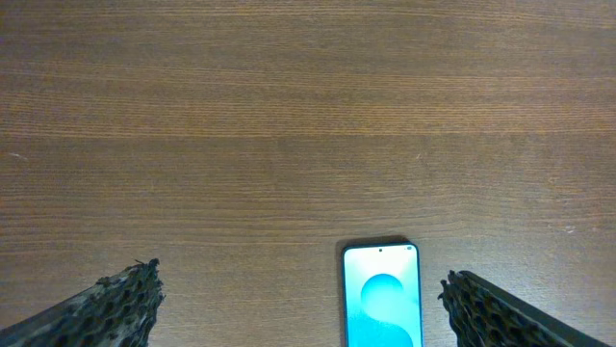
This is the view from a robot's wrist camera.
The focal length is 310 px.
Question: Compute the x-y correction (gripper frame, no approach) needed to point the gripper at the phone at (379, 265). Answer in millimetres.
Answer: Move the gripper 69 mm right and 138 mm down.

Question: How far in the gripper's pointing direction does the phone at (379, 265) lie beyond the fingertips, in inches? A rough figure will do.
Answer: The phone at (379, 265) is 6 in ahead.

